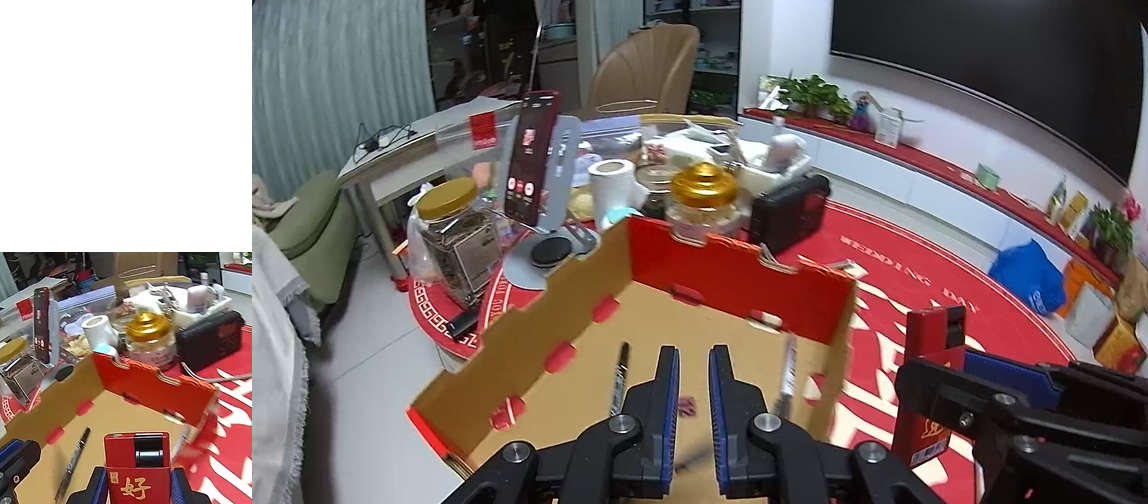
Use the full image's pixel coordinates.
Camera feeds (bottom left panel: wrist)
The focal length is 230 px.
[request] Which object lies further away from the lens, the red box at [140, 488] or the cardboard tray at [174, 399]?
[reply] the cardboard tray
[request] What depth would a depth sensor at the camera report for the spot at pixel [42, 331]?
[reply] 45.3 cm
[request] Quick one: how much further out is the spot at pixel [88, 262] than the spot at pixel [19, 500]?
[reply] 326.1 cm
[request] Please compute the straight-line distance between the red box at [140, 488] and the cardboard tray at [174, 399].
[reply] 22.9 cm
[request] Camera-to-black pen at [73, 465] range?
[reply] 32.4 cm
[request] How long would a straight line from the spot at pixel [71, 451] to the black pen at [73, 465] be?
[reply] 3.5 cm
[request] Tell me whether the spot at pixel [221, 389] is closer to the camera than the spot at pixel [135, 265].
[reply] yep
